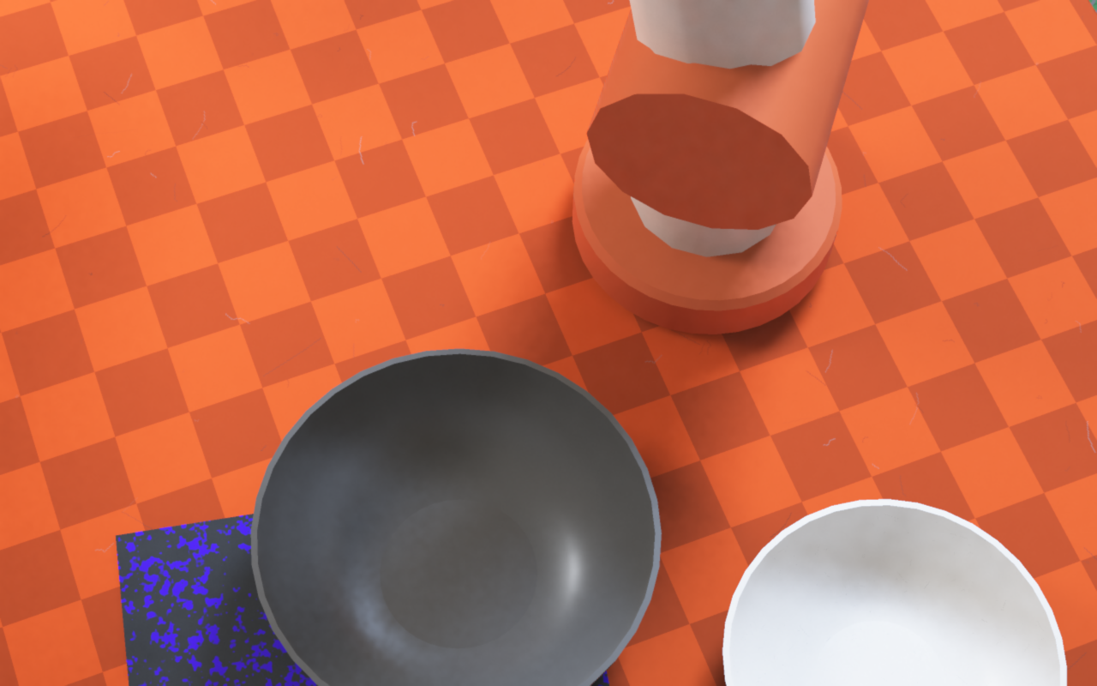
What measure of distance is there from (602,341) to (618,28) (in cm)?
20.2

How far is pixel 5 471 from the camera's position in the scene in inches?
40.09

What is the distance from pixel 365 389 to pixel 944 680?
1.041ft

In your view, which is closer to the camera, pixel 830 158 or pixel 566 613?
pixel 566 613

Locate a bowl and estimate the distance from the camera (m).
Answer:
[456, 528], 1.004 m

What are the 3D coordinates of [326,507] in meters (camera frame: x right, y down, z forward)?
(-0.110, 0.082, 0.993)

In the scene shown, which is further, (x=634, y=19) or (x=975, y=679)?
(x=975, y=679)

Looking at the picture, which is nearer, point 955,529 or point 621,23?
point 955,529

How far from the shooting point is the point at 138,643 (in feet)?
3.209

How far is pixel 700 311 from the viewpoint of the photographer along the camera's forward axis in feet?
3.395

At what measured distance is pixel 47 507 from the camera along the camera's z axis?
3.313 feet

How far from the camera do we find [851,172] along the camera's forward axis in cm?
110.9

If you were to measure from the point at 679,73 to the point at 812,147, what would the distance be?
0.071m

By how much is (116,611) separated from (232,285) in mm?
189

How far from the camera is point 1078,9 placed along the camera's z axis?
1162 millimetres

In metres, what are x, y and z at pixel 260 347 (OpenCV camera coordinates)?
(-0.152, 0.002, 1.053)

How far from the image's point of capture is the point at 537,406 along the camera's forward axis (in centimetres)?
100.2

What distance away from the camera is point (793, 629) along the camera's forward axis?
0.981m
